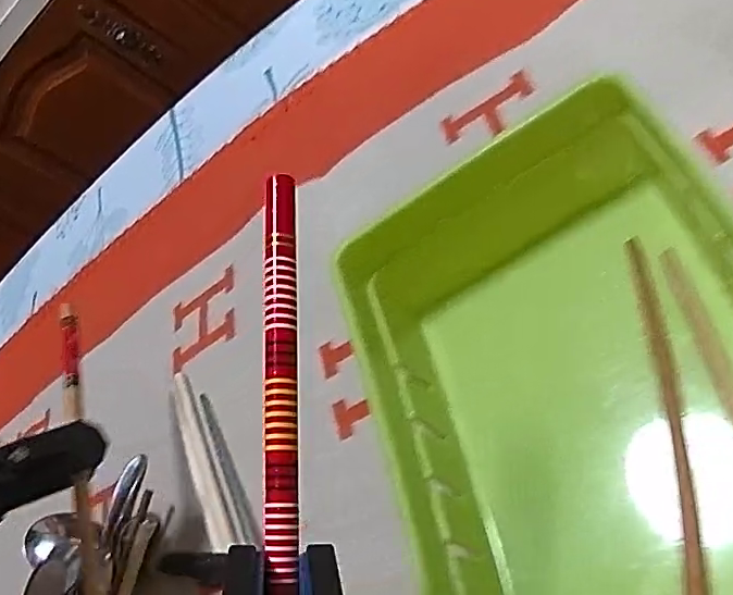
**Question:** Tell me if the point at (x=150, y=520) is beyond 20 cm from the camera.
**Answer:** Yes

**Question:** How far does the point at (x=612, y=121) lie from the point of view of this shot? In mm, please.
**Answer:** Looks like 206 mm.

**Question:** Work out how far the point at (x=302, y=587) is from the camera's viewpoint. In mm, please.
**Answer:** That's 104 mm.

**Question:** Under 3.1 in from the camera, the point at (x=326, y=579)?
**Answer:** No

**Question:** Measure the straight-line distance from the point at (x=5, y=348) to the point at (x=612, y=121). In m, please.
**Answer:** approx 0.477 m

